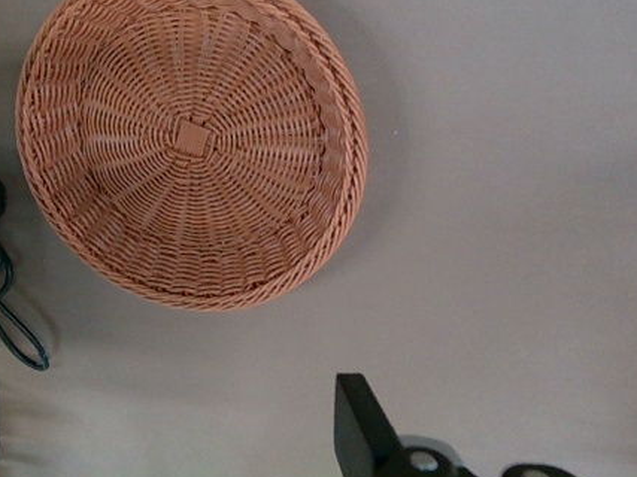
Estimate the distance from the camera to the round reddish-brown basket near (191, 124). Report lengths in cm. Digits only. 49.5
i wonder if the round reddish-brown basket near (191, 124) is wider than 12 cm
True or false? True
